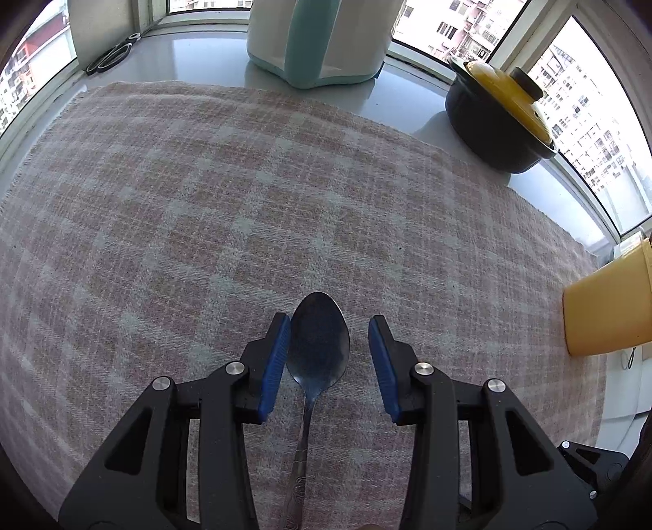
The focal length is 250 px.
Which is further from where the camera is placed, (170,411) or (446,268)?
(446,268)

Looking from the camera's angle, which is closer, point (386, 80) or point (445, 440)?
point (445, 440)

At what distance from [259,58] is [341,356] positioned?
0.286 meters

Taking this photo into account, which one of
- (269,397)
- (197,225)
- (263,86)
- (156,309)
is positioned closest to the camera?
(269,397)

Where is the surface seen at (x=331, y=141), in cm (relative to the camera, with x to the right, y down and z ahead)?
(0.4, -9.4, 18.8)

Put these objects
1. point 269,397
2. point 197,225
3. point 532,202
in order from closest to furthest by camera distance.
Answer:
1. point 269,397
2. point 197,225
3. point 532,202

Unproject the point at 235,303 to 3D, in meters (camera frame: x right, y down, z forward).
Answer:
(-0.049, 0.024, 0.128)

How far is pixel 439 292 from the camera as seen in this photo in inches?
6.29

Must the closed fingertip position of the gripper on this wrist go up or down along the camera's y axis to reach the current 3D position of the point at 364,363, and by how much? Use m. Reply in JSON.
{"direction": "down", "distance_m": 0.025}

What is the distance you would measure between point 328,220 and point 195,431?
150 millimetres

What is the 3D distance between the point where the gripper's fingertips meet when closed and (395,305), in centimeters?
4.7

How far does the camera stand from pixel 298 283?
0.460 ft

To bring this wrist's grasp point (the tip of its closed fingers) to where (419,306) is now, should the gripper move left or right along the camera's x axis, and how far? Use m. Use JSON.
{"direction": "right", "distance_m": 0.060}

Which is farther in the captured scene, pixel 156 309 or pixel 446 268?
pixel 446 268

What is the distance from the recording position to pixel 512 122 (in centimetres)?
17.5

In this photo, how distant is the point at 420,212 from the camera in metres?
0.182

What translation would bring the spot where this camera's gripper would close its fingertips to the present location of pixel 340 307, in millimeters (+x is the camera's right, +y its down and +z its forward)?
(8, -7, 10)

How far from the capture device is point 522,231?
0.215 meters

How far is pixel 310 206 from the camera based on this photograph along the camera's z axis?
16.0 cm

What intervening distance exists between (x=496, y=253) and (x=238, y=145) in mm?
234

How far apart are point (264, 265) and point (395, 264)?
82 millimetres

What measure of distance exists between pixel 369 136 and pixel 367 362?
18.0 cm

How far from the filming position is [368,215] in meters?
0.168

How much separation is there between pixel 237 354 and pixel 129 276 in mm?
82

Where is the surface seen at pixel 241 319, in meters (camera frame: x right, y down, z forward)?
(-0.045, 0.033, 0.126)

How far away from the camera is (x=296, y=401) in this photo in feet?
0.379

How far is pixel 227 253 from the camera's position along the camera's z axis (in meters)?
0.137
